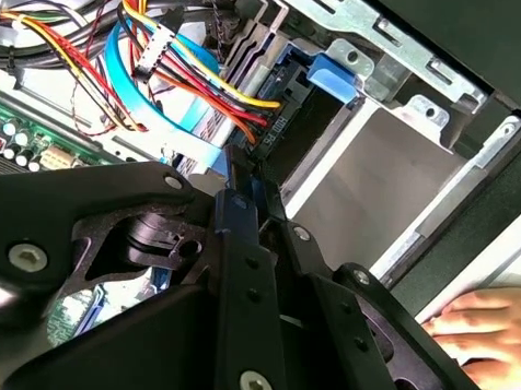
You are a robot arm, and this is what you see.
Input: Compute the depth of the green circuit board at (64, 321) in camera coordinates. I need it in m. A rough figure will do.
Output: 0.37
